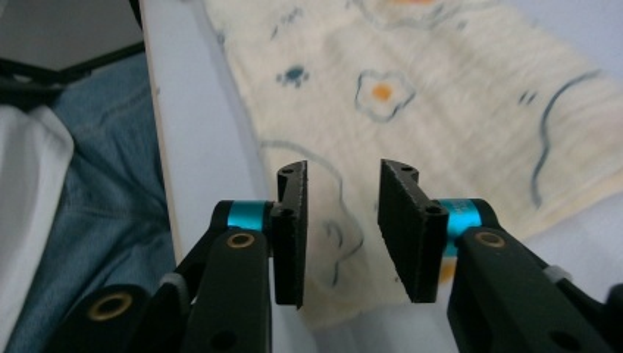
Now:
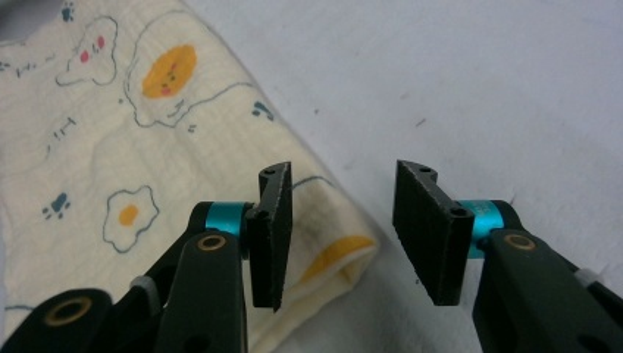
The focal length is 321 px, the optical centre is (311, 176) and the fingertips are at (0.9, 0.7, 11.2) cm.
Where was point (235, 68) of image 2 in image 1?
out of view
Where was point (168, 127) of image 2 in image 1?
[420, 29]
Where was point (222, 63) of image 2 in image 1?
out of view
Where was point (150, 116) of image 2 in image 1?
[392, 19]
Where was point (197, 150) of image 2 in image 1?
[468, 42]
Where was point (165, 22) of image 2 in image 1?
out of view
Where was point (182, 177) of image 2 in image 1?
[440, 68]
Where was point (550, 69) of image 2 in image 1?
out of view
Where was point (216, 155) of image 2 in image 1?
[493, 46]
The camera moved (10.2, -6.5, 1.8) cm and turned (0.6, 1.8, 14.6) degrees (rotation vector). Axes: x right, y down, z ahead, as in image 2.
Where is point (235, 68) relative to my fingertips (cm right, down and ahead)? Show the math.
Match in image 1: out of view, so can't triangulate
Depth ≈ 14.7 cm
Right of the camera = (x - centre x) × depth / focal length = (235 - 311) × 14.7 / 321 = -3.5 cm
Down from the camera = (y - centre y) × depth / focal length = (68 - 176) × 14.7 / 321 = -4.9 cm
From the fingertips = (right, down, depth) - fingertips = (-3.5, -4.9, 14.7) - (0.9, 0.7, 11.2) = (-4.4, -5.6, 3.5) cm
Is that point where the fingertips would close? no
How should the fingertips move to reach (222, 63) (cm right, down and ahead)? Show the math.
Match in image 1: out of view, so can't triangulate
Depth ≈ 14.7 cm
Right of the camera = (x - centre x) × depth / focal length = (222 - 311) × 14.7 / 321 = -4.1 cm
Down from the camera = (y - centre y) × depth / focal length = (63 - 176) × 14.7 / 321 = -5.2 cm
From the fingertips = (right, down, depth) - fingertips = (-4.1, -5.2, 14.7) - (0.9, 0.7, 11.2) = (-5.0, -5.9, 3.5) cm
Is that point where the fingertips would close? no
